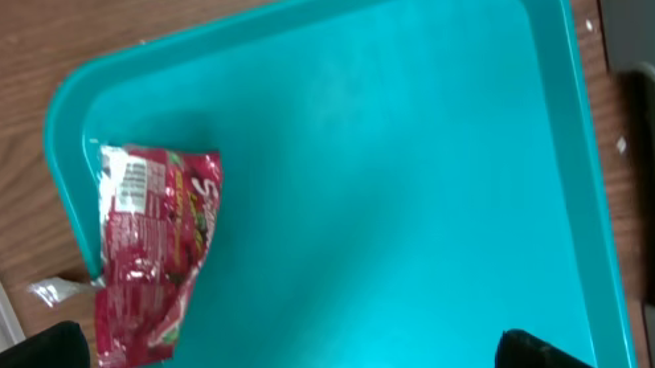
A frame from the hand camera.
Ranking the surface at (147, 185) and the surface at (569, 246) by depth, the farther comes out as the surface at (569, 246).
Measured from the camera, the surface at (45, 286) is 24.9 centimetres away.
Of the pair the surface at (639, 236) and the surface at (109, 20), the one farther out is the surface at (639, 236).
The distance of the surface at (569, 246) from the surface at (45, 286) is about 32.8 centimetres.
distance from the surface at (147, 185) to the surface at (109, 20) is roughly 10.1 centimetres
The actual distance between the surface at (471, 16) and the surface at (228, 5) is close to 14.0 centimetres.
